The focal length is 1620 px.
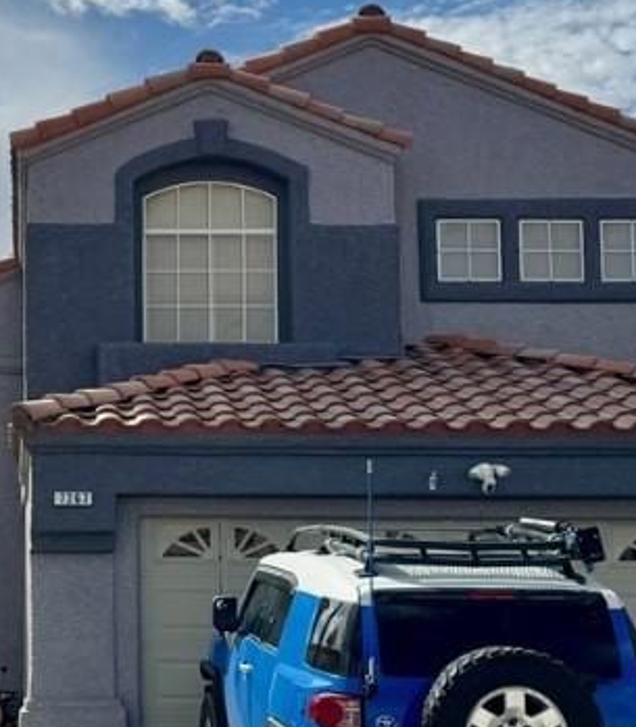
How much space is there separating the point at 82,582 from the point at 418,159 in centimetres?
710

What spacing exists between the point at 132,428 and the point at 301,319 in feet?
11.1

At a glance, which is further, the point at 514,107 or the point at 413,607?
the point at 514,107

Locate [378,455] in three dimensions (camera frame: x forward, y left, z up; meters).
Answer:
(13.64, -0.50, -0.77)

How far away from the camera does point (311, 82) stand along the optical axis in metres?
18.7

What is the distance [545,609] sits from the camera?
29.2ft

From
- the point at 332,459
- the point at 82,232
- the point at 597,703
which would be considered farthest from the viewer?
the point at 82,232

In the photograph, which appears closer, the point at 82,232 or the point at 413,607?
the point at 413,607

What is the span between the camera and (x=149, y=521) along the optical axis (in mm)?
13621

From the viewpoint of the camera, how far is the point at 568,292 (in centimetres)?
1799

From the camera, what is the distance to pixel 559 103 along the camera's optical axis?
18411 millimetres

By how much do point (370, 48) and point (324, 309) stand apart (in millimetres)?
3962

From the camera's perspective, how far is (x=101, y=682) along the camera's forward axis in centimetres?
1322

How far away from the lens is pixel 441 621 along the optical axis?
8.78m

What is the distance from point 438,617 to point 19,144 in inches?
348

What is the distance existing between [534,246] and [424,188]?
4.56ft

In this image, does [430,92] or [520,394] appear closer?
[520,394]

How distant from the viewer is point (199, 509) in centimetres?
1363

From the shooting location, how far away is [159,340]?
53.2 ft

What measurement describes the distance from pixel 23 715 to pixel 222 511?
2.33 m

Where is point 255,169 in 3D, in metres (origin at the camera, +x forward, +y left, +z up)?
(16.47, 0.64, 1.97)

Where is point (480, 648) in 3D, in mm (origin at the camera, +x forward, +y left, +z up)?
(8633, -859, -1513)

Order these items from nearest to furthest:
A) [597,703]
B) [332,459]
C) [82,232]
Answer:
[597,703], [332,459], [82,232]
